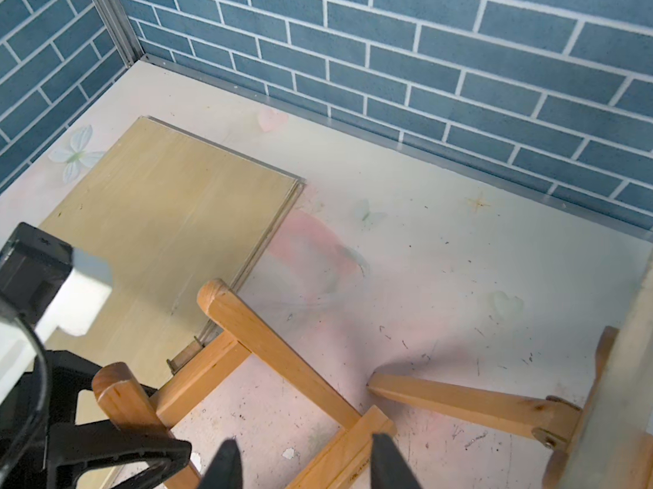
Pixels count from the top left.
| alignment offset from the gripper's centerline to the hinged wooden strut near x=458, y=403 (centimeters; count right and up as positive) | +12, -16 |
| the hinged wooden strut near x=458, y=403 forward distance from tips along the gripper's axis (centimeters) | 16 |
